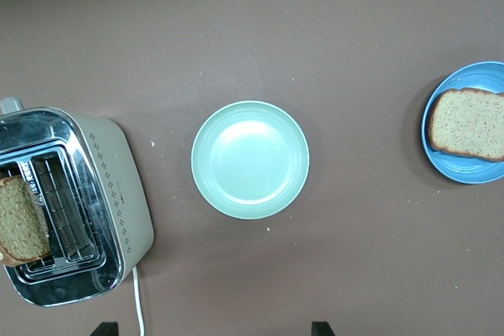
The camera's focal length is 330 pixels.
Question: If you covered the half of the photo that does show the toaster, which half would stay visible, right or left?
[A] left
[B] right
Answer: [B]

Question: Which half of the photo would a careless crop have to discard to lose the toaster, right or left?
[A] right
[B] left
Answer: [B]

